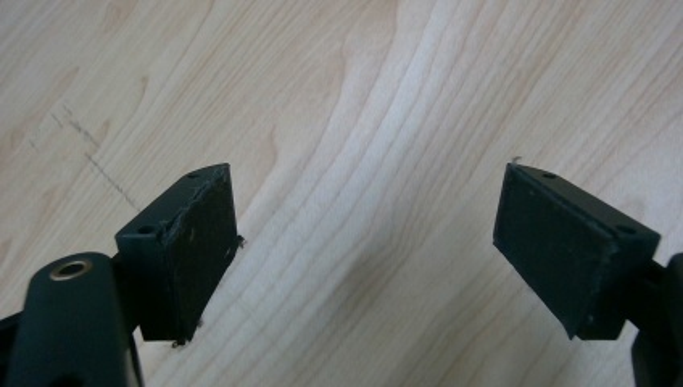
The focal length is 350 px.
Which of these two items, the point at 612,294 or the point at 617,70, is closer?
the point at 612,294

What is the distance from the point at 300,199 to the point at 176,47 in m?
0.13

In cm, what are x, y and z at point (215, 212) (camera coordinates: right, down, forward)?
(-3.3, 0.5, 9.0)

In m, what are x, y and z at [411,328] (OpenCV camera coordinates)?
(0.027, 0.052, 0.136)

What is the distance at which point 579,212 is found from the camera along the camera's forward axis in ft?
0.24

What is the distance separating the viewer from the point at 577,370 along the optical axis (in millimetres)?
117

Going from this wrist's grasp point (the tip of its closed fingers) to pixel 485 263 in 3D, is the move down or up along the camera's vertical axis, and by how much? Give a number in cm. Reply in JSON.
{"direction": "down", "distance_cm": 2.5}

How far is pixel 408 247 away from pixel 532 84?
0.09m

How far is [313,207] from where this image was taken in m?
0.16

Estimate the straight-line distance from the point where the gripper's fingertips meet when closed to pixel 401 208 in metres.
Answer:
0.04

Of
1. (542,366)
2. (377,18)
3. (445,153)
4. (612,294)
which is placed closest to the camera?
(612,294)

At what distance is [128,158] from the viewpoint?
192mm

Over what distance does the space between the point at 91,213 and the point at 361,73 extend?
0.533 feet

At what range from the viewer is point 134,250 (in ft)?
0.22

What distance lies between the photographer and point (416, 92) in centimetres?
15.8

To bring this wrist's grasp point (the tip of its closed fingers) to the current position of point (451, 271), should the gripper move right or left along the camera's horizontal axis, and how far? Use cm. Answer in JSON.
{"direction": "right", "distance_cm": 3.3}

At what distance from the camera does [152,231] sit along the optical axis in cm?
7.0

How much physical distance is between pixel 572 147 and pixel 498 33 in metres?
0.06

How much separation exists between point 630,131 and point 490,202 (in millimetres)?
57

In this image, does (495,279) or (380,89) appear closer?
(495,279)

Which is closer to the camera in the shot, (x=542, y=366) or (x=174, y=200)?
(x=174, y=200)

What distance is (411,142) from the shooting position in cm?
15.3

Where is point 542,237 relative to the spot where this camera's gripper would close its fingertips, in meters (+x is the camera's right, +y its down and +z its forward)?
(0.039, 0.009, -0.027)

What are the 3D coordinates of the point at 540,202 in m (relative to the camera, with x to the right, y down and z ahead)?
(0.049, 0.002, 0.085)

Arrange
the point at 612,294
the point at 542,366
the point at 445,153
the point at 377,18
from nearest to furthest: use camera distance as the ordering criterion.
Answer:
the point at 612,294 → the point at 542,366 → the point at 445,153 → the point at 377,18

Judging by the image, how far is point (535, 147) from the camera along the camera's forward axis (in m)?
0.14

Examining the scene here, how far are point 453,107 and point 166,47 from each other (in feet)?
0.57
